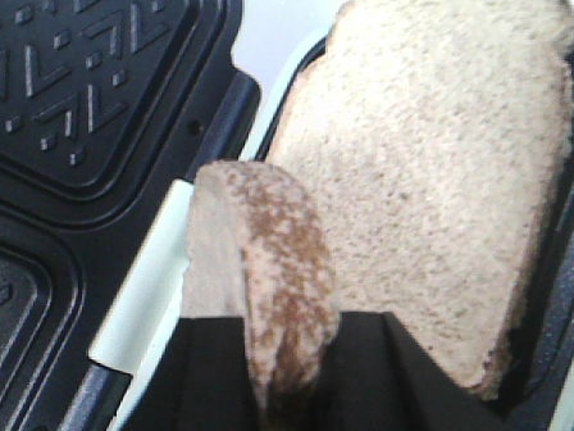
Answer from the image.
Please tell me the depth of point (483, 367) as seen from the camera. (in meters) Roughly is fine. 0.16 meters.
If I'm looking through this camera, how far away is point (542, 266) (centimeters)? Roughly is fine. 18 centimeters.
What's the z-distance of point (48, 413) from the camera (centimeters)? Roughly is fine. 23 centimeters.
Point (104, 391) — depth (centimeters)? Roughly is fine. 24 centimeters.
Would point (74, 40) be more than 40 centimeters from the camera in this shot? No.
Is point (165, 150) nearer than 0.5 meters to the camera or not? Yes.
